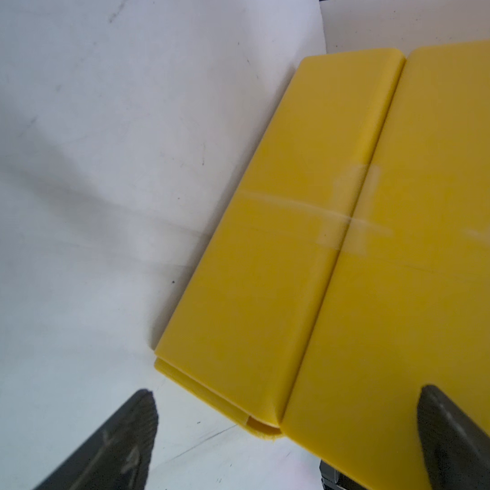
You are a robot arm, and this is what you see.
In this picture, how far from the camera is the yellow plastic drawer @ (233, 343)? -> roughly 13.7 centimetres
